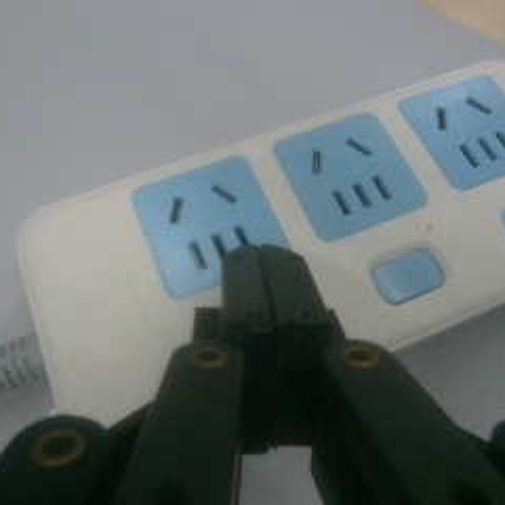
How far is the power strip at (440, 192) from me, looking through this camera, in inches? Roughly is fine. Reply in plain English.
Along the camera's viewing axis, the power strip at (440, 192) is 5 inches out.
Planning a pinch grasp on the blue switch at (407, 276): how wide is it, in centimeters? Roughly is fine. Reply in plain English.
For the blue switch at (407, 276), the width is 1 centimeter.
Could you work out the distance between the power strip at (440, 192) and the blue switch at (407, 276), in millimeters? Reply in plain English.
The distance separating the power strip at (440, 192) and the blue switch at (407, 276) is roughly 28 millimeters.
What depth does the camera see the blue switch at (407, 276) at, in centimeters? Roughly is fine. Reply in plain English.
The estimated depth of the blue switch at (407, 276) from the camera is 12 centimeters.
